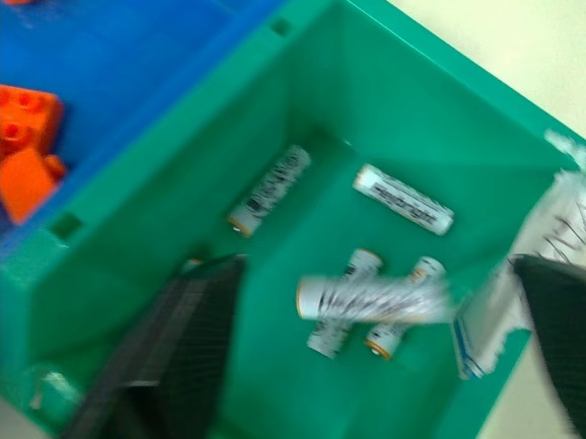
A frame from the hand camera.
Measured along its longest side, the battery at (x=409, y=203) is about fifty-two millimetres.
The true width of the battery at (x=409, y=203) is fourteen millimetres.
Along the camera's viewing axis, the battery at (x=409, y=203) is one hundred ninety-nine millimetres out.
